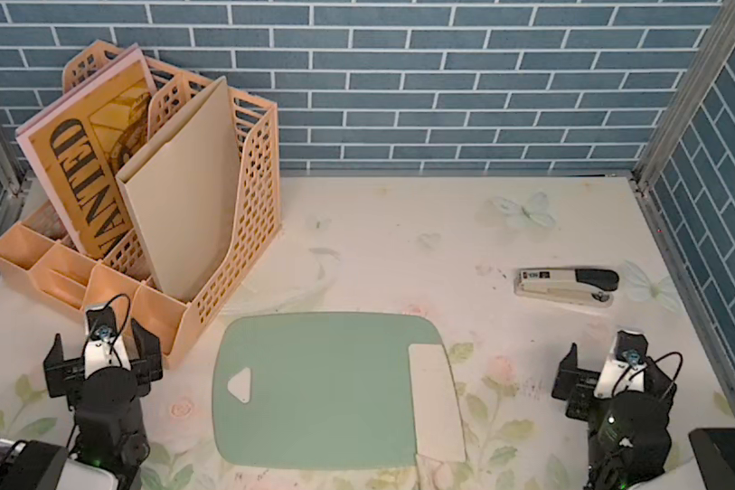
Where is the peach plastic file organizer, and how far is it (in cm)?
(98, 55), 104.8 cm
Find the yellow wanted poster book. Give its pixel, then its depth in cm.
(77, 143), 92.3 cm
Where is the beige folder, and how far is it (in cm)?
(182, 191), 95.7 cm
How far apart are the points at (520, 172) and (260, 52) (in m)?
0.548
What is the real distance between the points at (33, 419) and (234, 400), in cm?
27.8
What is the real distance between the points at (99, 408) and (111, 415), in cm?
1.6
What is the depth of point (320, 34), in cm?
104.5
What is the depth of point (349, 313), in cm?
105.1
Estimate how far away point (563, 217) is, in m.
1.192
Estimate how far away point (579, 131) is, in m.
1.202
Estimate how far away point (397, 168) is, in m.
1.268
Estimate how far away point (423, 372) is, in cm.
97.5
